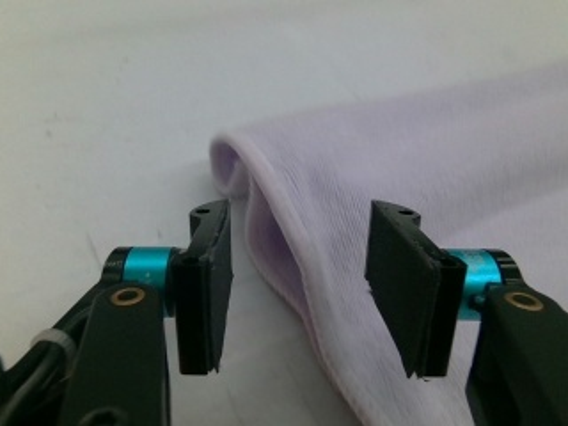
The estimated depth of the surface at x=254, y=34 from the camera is 23 centimeters.
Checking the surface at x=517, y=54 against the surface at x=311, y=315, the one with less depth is the surface at x=311, y=315.
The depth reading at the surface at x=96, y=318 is 6 centimeters.
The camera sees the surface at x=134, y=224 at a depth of 14 centimeters.
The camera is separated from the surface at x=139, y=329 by 6 centimeters.
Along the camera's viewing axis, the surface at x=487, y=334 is 7 centimeters out.
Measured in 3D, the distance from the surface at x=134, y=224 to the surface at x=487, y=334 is 11 centimeters.
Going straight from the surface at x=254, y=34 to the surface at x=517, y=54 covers 18 centimeters.
